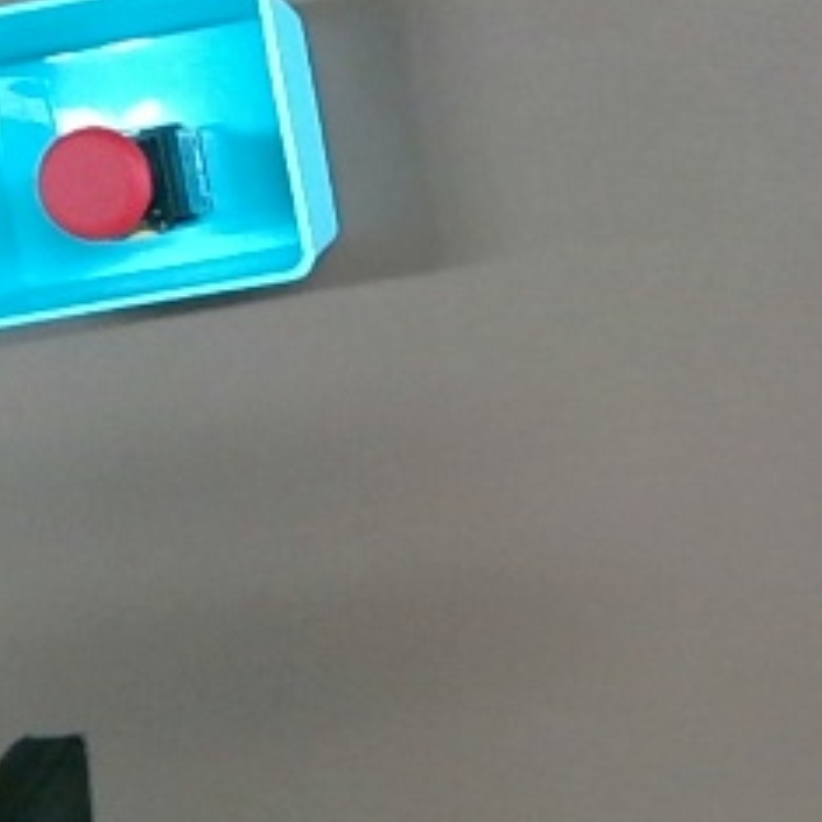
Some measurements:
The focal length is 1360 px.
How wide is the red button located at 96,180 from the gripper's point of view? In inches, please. 1.5 inches
